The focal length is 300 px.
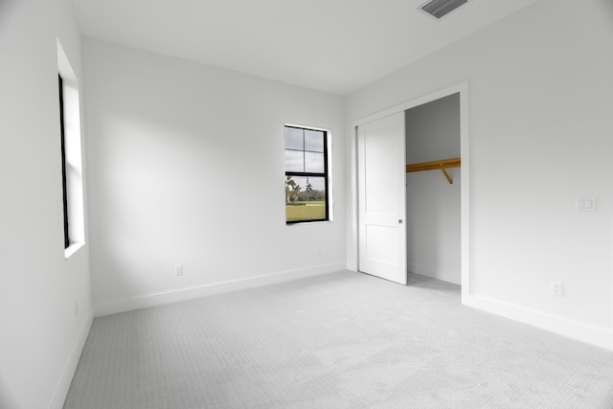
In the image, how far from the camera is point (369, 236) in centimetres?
438

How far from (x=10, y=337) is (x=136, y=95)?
2.69m

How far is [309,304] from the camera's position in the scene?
3.23 meters

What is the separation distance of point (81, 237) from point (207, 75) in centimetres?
215

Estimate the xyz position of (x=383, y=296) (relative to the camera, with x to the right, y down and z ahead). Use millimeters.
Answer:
(870, 1037, 3434)

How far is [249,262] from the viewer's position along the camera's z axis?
12.6ft

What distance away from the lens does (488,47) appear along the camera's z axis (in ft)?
9.37

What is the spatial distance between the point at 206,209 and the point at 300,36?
210 centimetres

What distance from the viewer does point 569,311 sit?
7.86 feet

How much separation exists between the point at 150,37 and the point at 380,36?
7.39 ft

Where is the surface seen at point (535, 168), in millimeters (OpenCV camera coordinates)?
(1946, -309, 2582)

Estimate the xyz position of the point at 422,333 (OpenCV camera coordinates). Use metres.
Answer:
(0.95, 1.05, 2.48)

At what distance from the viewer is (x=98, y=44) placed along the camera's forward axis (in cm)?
298

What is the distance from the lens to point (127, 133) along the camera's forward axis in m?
3.12

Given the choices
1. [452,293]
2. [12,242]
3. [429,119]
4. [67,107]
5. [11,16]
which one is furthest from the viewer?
[429,119]

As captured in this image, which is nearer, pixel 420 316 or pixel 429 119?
pixel 420 316

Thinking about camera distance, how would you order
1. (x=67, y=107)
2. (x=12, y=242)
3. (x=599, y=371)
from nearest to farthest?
1. (x=12, y=242)
2. (x=599, y=371)
3. (x=67, y=107)

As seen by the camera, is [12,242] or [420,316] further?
[420,316]

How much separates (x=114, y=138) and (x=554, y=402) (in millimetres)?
3947

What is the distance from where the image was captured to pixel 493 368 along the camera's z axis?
1966 millimetres

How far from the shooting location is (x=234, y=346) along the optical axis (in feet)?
7.64

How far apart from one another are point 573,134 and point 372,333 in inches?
87.4

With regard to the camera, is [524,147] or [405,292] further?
[405,292]
